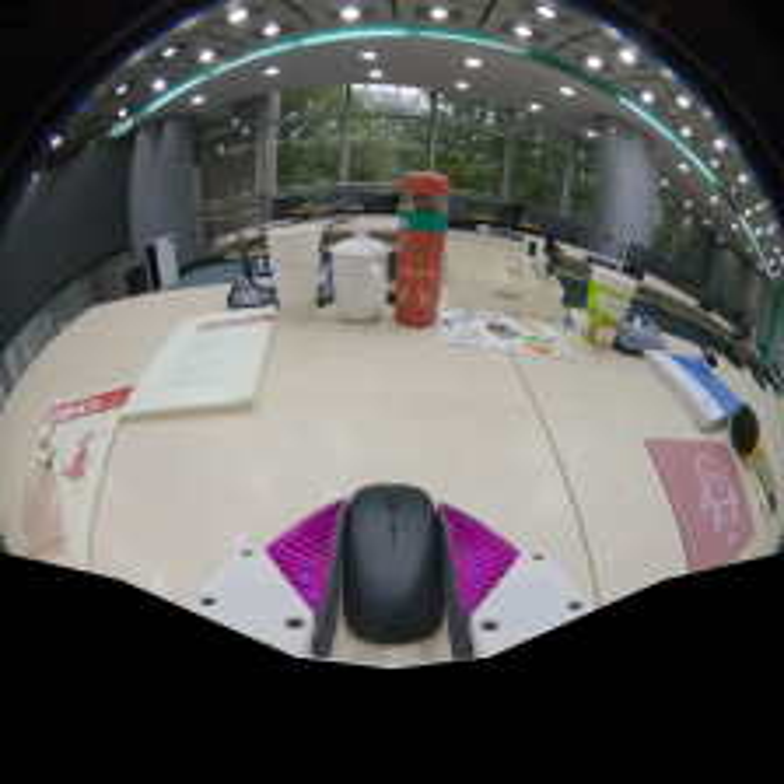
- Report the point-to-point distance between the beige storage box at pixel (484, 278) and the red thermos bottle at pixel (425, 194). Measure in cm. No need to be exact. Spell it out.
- Twenty-two centimetres
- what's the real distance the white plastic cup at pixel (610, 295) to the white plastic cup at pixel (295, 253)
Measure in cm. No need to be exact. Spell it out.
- Forty-seven centimetres
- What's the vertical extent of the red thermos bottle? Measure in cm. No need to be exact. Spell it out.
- Twenty-one centimetres
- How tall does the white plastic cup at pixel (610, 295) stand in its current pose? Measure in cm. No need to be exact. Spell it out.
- Thirteen centimetres
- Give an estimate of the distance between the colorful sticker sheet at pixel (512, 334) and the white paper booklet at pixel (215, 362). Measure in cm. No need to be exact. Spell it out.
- Forty-two centimetres
